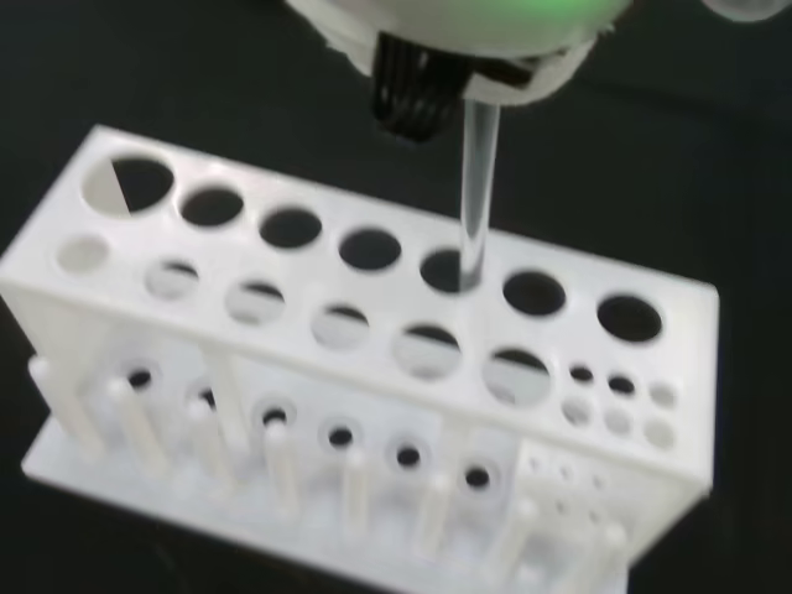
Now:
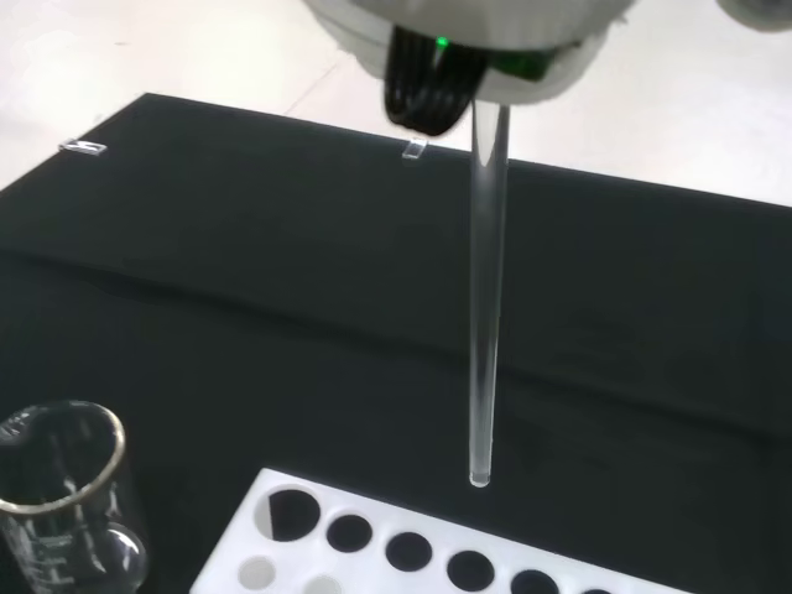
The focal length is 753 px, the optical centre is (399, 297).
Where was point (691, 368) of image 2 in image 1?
[668, 43]
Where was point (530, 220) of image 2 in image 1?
out of view
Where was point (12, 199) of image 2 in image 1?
out of view
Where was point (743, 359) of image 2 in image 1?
[731, 34]
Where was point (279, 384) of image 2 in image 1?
[155, 62]
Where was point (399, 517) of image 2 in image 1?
[281, 188]
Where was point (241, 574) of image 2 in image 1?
[61, 254]
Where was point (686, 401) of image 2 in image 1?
[659, 81]
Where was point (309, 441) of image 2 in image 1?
[194, 128]
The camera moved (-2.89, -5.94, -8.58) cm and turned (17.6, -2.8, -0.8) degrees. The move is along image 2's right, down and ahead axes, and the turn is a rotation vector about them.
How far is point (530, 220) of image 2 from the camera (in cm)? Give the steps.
Same point in image 1: out of view, so can't triangulate
Depth: about 73.4 cm
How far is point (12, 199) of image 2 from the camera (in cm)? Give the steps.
Same point in image 1: out of view, so can't triangulate
Depth: about 71.9 cm
